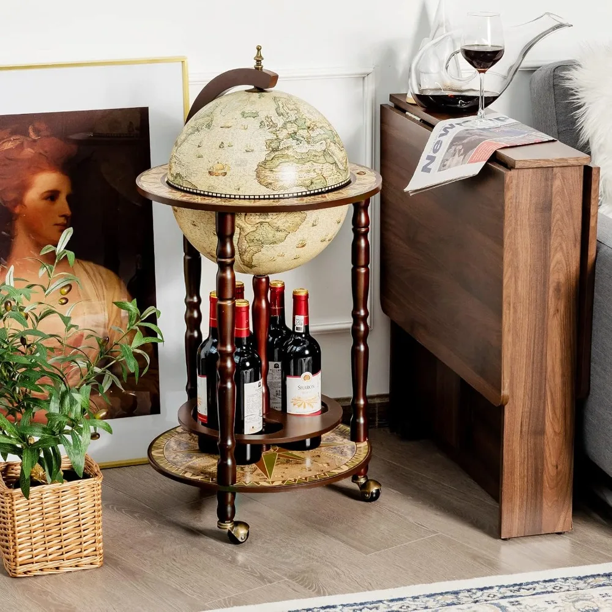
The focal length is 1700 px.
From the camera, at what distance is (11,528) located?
141 inches

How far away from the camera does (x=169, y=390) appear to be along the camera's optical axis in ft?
15.1

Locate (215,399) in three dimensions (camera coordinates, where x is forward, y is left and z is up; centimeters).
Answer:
(401, 21, -22)

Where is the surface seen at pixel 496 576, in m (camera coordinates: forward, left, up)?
(3.62, -0.41, -0.57)

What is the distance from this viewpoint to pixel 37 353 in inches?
143

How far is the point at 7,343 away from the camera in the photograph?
3.61 m

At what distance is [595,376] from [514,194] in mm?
535

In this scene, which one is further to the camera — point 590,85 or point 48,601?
point 590,85

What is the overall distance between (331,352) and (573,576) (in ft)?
4.76

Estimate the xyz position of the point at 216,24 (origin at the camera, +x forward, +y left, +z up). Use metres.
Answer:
(4.29, 0.23, 0.71)

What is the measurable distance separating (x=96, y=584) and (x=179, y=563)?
0.22 metres

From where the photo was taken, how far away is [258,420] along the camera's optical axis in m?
3.93

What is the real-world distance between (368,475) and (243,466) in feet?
1.88

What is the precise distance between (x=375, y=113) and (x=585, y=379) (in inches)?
46.0

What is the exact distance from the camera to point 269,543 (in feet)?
12.8

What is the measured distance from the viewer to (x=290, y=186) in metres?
3.50

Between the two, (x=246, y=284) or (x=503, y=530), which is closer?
(x=503, y=530)

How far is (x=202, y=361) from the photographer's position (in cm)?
402

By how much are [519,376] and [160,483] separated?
46.8 inches

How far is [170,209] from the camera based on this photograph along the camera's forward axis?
4.41 meters

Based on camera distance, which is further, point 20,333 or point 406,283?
point 406,283
